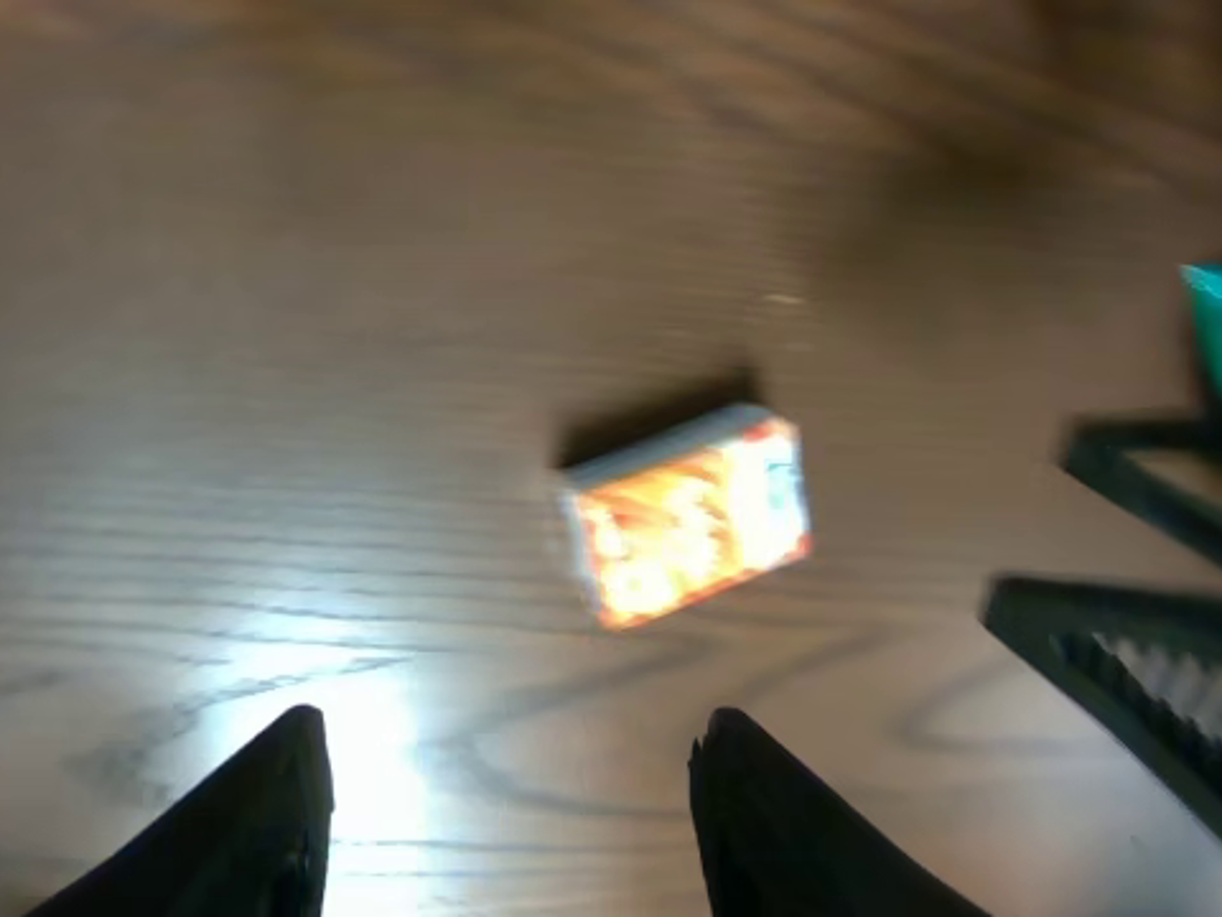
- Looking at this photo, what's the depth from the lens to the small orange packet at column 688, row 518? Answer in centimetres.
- Somewhere near 26.1 cm.
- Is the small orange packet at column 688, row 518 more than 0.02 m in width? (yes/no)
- Yes.
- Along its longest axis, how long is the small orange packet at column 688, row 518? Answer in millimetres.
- 80 mm.
